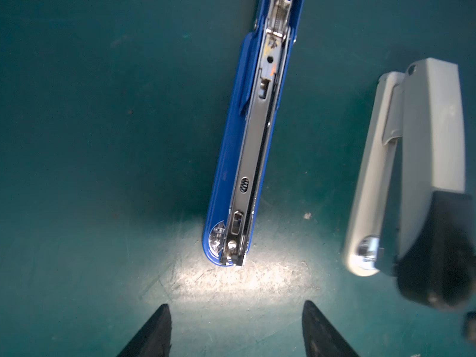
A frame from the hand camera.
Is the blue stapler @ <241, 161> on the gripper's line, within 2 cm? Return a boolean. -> false
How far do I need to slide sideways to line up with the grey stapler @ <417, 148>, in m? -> right: 0.120 m
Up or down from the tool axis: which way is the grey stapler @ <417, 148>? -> up
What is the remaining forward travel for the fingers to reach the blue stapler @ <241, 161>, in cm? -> 5.5 cm
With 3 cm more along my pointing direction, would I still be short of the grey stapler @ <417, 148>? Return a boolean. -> true
